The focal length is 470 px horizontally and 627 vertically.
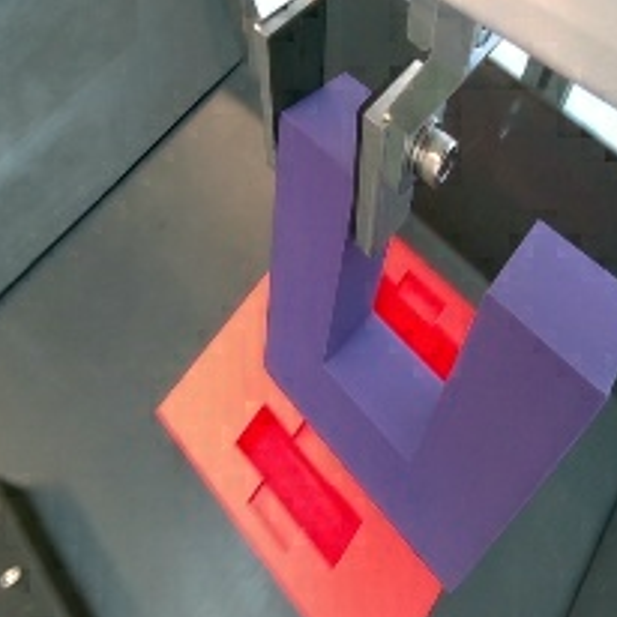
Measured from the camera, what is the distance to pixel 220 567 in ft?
1.293

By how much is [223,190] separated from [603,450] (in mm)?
421

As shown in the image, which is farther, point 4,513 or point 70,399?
point 70,399

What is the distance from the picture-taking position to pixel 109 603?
38.8 cm

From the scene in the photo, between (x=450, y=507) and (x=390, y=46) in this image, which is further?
(x=390, y=46)

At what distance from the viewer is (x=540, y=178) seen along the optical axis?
0.393m

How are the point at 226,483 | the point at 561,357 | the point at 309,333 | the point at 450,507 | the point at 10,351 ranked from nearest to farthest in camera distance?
the point at 561,357 < the point at 450,507 < the point at 309,333 < the point at 226,483 < the point at 10,351

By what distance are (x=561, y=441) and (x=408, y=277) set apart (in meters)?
0.315

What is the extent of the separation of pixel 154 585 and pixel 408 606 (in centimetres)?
20.7

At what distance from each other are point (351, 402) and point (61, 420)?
1.206 ft

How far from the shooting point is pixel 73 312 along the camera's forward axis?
1.561ft

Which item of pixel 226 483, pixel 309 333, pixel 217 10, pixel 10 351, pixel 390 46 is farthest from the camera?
pixel 217 10

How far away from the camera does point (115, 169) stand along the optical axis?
20.55 inches

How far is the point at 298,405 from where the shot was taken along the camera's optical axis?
0.203m

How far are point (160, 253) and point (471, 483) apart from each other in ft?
1.374

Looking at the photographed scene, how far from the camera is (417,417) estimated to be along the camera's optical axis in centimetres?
16.9

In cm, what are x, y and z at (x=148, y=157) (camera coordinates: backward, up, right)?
(-54.0, 13.3, -18.7)

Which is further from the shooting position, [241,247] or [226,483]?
[241,247]

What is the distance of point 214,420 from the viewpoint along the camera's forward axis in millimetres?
381

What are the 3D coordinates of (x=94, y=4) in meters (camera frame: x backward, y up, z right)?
(-0.498, 0.250, -0.235)

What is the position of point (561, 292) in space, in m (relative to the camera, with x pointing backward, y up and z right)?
(-0.111, 0.003, 0.061)

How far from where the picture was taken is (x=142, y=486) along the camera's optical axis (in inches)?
16.43

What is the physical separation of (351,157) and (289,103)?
2.5cm
